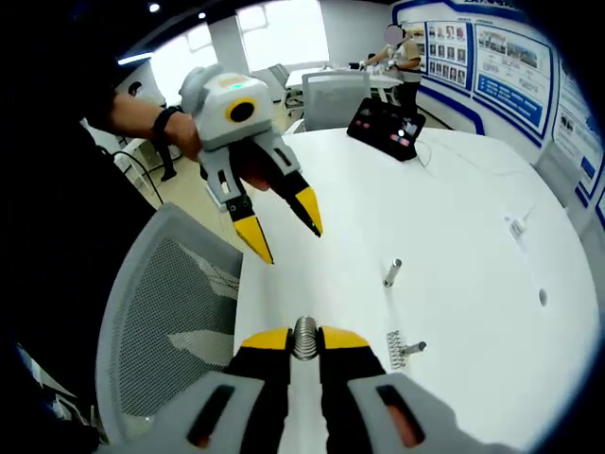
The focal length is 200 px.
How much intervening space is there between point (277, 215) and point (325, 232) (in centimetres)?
10.4

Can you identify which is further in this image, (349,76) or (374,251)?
(349,76)

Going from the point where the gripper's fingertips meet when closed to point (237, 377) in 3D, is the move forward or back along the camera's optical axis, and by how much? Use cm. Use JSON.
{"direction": "back", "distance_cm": 7.4}

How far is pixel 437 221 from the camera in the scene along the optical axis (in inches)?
12.53

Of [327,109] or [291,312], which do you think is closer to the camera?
[291,312]

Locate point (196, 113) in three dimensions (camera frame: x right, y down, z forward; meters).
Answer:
(-0.099, -0.108, 0.135)

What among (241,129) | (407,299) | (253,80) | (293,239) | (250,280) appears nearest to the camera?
(253,80)

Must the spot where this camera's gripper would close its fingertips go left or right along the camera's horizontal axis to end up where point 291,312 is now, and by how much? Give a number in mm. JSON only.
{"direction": "left", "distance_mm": 24}

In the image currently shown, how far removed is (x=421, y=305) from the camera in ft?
0.771

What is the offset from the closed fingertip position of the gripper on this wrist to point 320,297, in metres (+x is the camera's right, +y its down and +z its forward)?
(0.017, 0.027, 0.145)

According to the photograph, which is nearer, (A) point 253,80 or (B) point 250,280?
(A) point 253,80

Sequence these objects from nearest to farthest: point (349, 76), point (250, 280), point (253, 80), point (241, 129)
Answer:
1. point (253, 80)
2. point (241, 129)
3. point (250, 280)
4. point (349, 76)

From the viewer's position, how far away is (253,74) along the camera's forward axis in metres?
3.056

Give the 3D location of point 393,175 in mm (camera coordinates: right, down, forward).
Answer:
(204, -137, 416)

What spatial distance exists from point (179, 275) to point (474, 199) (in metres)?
0.605

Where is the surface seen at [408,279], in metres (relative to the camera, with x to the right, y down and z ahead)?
(0.154, 0.067, 0.264)

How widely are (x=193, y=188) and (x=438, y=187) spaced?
92.00 inches

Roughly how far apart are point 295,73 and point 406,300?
132.37 inches

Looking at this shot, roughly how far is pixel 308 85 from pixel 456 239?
1244 mm

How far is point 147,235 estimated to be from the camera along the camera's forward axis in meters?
0.205

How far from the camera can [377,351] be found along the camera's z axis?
0.691 ft

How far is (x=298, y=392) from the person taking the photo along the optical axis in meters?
0.191

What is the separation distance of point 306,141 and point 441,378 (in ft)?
2.153

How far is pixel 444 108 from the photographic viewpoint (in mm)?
1996

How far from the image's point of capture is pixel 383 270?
28.2 cm

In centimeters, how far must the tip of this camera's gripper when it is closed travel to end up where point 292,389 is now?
15.0

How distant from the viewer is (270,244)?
34.1 cm
